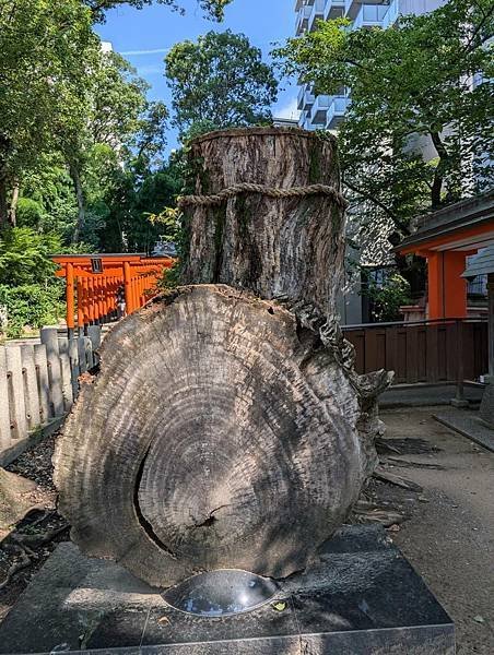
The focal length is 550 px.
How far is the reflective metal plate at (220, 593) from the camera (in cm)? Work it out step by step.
Endpoints: (162, 597), (278, 585)
Actual size ~ 36.4 cm
Size in the image = sqrt((278 - 162)**2 + (597 - 585)**2) = 117 px
Distance = focal length * actual size / size in the image = 550 * 36.4 / 117 = 171.1 cm
